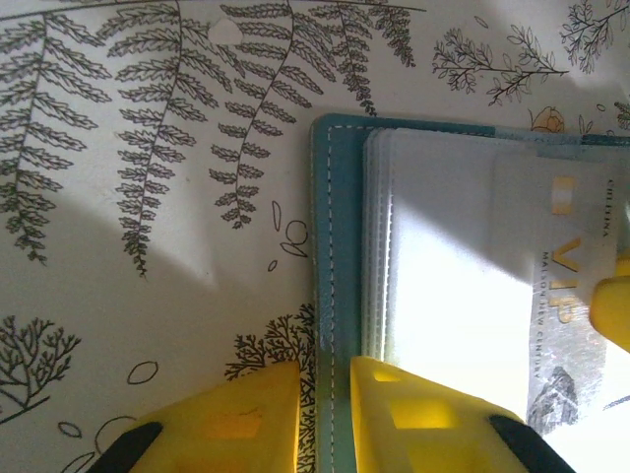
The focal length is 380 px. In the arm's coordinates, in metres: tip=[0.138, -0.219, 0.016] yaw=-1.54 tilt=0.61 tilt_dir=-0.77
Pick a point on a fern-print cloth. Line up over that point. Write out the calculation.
Fern-print cloth: at (156, 253)
Spot straight below the gripper: (325, 377)
Offset right in the image ~ -0.037 m
Offset up in the image ~ 0.032 m
Image right, in the arm's axes = (cos(yaw), sin(yaw)) = (cos(-1.54), sin(-1.54)) = (0.031, -1.000)
Image up, in the arm's axes = (-sin(yaw), cos(yaw)) = (1.000, 0.031)
Move = offset right * image right + offset up * image up = -0.037 * (0.031, -1.000) + 0.032 * (1.000, 0.031) = (0.031, 0.038) m
Goal = tip + move = (0.138, -0.219) + (0.031, 0.038) = (0.169, -0.181) m
Distance to move = sqrt(0.031**2 + 0.038**2) = 0.049 m
Lined up before the move (within 0.02 m)? 0.049 >= 0.02, so no
